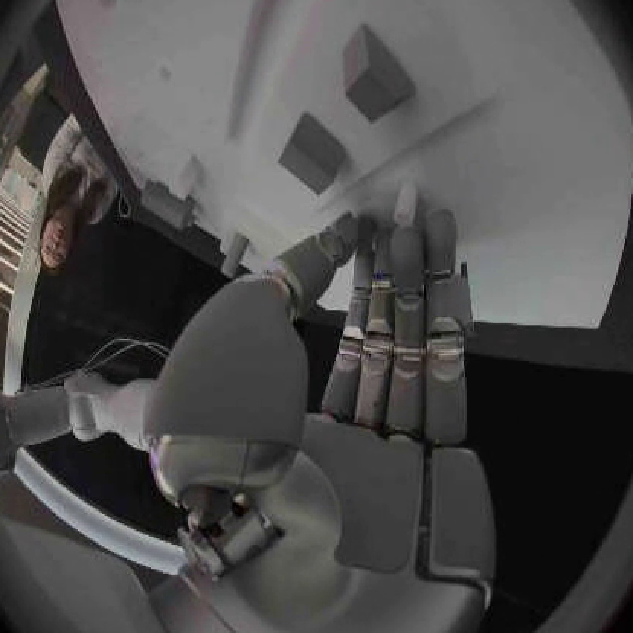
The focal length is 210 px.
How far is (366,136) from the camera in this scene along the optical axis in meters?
0.065

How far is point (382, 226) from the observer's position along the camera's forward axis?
0.120 metres

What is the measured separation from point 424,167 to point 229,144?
4.38 inches

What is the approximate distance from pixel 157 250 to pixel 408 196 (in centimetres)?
115.6

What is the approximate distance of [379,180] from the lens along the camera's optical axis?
9.0cm

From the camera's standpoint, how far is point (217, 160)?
12.0 cm

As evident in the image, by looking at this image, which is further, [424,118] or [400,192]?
[400,192]

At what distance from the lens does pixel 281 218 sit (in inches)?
6.28

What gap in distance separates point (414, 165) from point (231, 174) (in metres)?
0.125

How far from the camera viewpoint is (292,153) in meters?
0.065

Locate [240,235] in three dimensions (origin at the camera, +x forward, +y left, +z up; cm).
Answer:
(19.0, 7.7, 6.4)

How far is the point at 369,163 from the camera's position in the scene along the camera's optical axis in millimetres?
76

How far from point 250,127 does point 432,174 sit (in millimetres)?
92

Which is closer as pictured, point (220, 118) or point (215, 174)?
point (220, 118)

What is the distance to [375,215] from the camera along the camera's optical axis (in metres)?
0.114

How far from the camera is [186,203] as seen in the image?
183 millimetres

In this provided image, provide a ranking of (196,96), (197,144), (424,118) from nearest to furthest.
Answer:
(424,118) → (196,96) → (197,144)

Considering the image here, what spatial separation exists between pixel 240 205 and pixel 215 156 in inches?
1.95

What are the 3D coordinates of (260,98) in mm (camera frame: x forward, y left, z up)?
(70, 26, 79)

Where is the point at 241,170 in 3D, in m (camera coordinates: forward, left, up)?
(0.121, 0.052, 0.080)

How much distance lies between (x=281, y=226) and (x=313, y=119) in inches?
4.26

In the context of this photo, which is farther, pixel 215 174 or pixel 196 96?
pixel 215 174

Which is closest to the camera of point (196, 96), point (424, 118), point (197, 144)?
point (424, 118)
